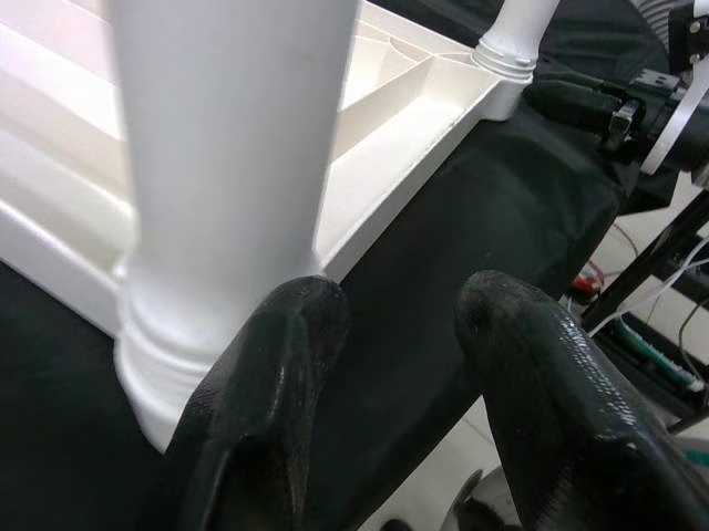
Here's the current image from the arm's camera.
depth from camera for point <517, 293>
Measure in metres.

0.082 m.

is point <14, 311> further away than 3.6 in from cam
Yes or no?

Yes.

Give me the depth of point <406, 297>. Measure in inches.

8.3 in.

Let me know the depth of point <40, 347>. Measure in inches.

5.5 in.

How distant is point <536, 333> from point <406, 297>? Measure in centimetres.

14.2 cm.

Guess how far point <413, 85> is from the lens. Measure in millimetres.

332 mm.

